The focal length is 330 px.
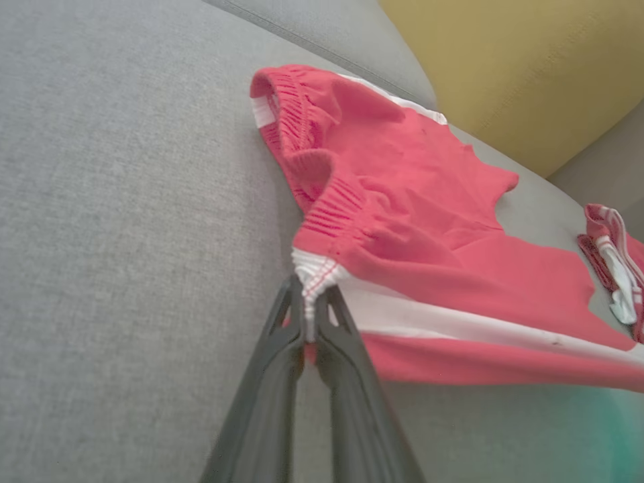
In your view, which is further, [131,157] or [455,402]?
[455,402]

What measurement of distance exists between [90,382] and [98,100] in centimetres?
14.7

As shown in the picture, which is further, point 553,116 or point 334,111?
point 553,116

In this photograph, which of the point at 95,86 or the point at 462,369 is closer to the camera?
the point at 462,369

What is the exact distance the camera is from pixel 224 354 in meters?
0.136

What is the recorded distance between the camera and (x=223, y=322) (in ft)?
0.467

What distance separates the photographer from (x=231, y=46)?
283 mm

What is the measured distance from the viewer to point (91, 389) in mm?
109

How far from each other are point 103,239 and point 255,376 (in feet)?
0.355

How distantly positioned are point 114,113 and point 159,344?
0.129 meters

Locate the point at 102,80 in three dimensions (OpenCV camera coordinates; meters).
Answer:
(-0.126, -0.093, 0.183)

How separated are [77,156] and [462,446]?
248 mm

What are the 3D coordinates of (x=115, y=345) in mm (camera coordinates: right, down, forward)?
(-78, 39, 118)

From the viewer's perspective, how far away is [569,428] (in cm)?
22.8

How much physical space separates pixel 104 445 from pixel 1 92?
170 millimetres

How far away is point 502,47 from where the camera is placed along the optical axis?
665 millimetres

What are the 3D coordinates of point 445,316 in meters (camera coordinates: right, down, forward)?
(0.048, 0.030, 0.130)

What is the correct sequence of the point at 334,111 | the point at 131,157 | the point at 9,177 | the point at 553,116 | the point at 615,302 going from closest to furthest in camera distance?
the point at 9,177 < the point at 131,157 < the point at 334,111 < the point at 615,302 < the point at 553,116

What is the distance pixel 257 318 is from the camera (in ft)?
0.496

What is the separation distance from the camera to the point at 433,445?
16.8 cm

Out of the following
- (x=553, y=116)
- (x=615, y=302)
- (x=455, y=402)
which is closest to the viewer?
(x=455, y=402)

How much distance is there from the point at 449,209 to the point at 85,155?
23.7 centimetres

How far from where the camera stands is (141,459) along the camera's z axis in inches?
4.22
